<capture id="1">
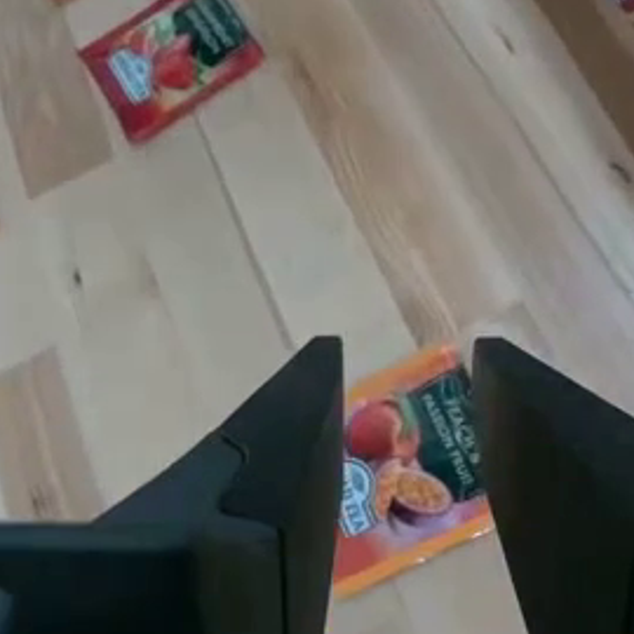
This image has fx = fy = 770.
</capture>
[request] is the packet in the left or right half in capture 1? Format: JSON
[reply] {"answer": "right"}
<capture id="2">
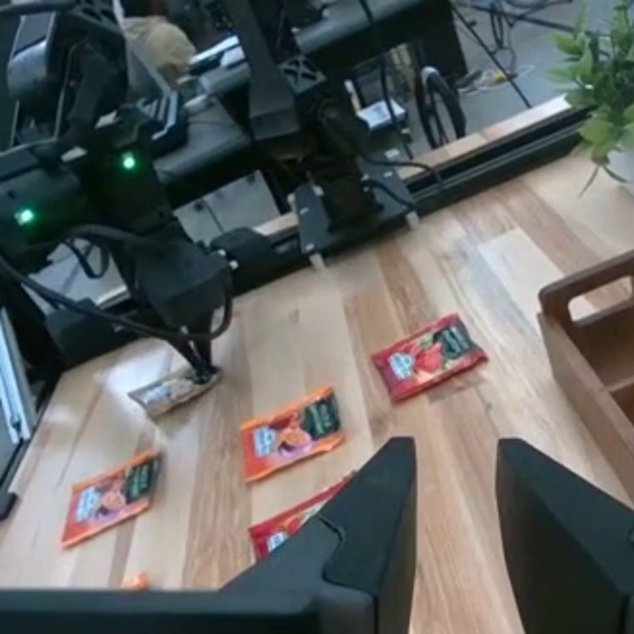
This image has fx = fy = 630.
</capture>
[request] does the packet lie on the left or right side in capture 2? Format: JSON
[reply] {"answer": "right"}
